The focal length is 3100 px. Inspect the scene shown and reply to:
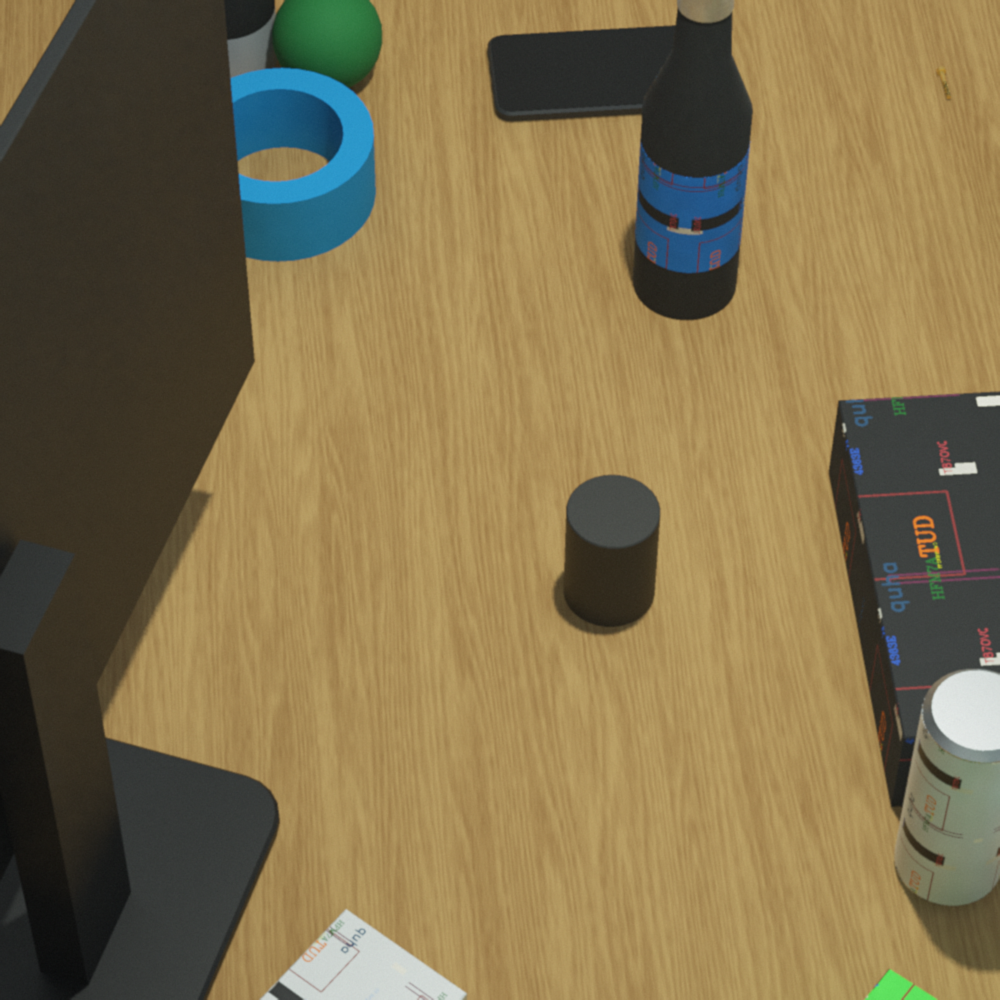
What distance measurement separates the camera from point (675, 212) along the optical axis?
1703 mm

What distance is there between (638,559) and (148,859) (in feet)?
0.958

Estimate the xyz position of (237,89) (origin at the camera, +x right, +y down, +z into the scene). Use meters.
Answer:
(-0.154, -0.241, 1.817)

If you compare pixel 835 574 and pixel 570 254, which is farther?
pixel 570 254

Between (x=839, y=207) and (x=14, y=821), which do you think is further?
(x=839, y=207)

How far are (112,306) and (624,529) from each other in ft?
1.118

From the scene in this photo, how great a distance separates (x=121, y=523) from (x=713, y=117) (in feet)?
1.364

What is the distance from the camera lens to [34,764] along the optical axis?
134.0cm

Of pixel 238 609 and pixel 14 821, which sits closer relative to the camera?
pixel 14 821

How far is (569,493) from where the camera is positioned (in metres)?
1.689

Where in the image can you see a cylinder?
(611, 550)

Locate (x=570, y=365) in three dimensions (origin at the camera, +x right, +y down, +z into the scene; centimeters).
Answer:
(4.0, -7.6, 174.7)

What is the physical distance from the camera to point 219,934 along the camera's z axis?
1.503 meters

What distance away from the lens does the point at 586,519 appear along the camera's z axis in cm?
159.0

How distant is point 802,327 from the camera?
1.766 meters

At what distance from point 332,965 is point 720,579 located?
322 millimetres

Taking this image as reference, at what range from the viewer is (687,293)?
5.745 ft

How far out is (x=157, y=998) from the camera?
4.858 feet
